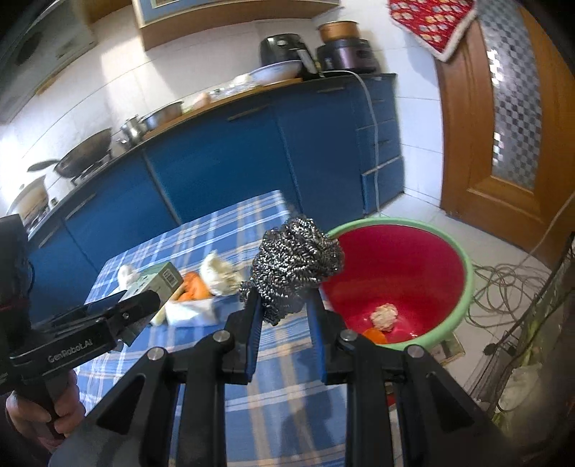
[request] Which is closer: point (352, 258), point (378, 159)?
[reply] Point (352, 258) sits closer.
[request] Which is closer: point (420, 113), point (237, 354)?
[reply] Point (237, 354) sits closer.
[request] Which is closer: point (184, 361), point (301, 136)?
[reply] Point (184, 361) sits closer.
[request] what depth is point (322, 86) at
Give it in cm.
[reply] Roughly 72.9 centimeters.
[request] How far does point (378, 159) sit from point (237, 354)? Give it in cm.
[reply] Estimated: 121.4 centimeters.
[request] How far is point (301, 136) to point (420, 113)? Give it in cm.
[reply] Somewhere around 72.1 centimeters.
